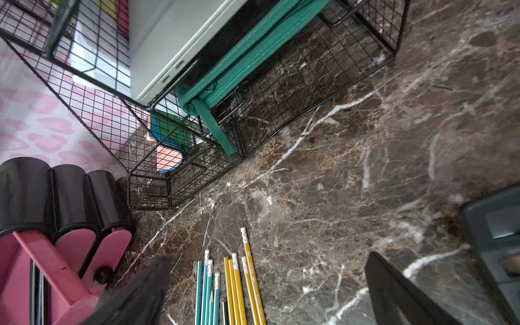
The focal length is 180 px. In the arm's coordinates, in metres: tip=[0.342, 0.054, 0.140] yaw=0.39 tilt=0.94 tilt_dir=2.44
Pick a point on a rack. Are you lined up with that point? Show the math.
Rack: pixel (349, 42)
Where the gripper would land if lowered straight down: (325, 249)
Offset right in the image ≈ 0.059 m
Offset up in the image ≈ 0.232 m
Image right, in the arm's axes = (cos(yaw), sin(yaw)) = (cos(0.39), sin(0.39)) = (0.925, 0.380)
Image up, in the arm's axes = (-sin(yaw), cos(yaw)) = (-0.380, 0.925)
Move = offset right × image right + offset up × image up = 0.059 × (0.925, 0.380) + 0.232 × (-0.380, 0.925) = (-0.034, 0.237) m
Target = tip + move = (0.342, 0.054) + (-0.034, 0.237) = (0.308, 0.291) m
Distance to move = √((-0.034)² + 0.237²) = 0.239 m
Lined up (within 0.02 m)? 0.239 ≥ 0.02, so no
